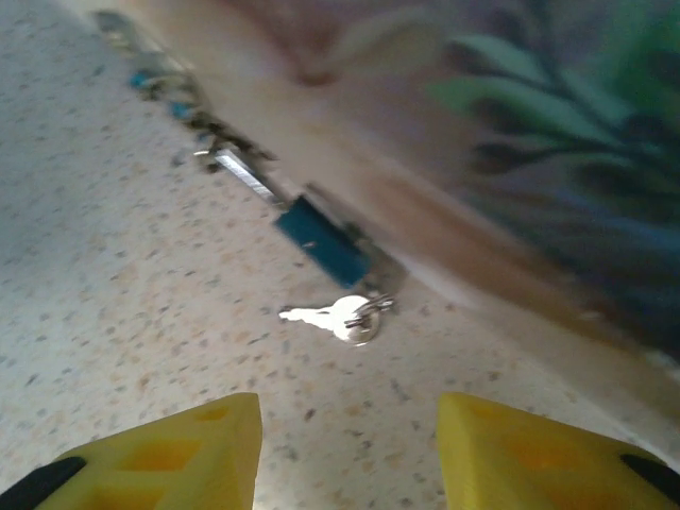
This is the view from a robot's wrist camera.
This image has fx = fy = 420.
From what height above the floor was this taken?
117 mm.
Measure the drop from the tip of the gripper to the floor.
21 mm.
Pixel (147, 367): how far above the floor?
0 mm.
